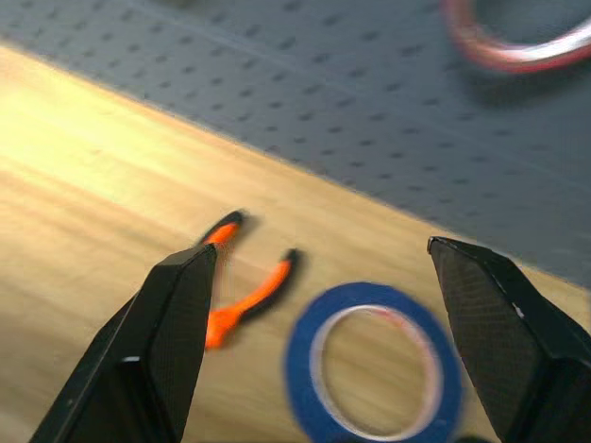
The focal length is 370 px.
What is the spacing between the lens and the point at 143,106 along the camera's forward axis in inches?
12.93

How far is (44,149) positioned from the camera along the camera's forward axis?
28.6cm

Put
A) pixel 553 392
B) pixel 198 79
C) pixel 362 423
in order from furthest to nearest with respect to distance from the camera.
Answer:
pixel 198 79 → pixel 362 423 → pixel 553 392

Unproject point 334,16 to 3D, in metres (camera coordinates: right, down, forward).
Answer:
(0.022, -0.117, 0.210)

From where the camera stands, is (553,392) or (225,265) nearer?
(553,392)

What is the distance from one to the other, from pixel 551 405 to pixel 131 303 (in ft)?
0.25

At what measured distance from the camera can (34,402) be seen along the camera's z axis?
20.4 cm

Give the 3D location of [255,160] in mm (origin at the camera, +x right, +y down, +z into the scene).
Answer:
(-34, -53, 320)

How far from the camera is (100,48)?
0.29 meters

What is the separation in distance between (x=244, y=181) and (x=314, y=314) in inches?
4.77

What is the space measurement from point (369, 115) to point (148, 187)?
174 mm

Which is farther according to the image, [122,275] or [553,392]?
[122,275]

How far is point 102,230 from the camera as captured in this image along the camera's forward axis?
0.860 feet

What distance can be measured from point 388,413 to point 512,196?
17.3cm

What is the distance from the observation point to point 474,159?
0.25m

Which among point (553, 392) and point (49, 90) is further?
point (49, 90)

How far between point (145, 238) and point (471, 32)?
0.23 m

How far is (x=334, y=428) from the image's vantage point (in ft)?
0.74

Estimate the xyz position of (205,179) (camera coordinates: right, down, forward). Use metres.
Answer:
(-0.073, -0.034, 0.300)

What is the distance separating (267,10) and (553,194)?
0.731ft

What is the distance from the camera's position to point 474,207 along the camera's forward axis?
0.942 feet

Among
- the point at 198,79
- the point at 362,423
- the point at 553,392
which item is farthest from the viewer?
the point at 198,79

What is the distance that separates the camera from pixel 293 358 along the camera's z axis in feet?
0.79
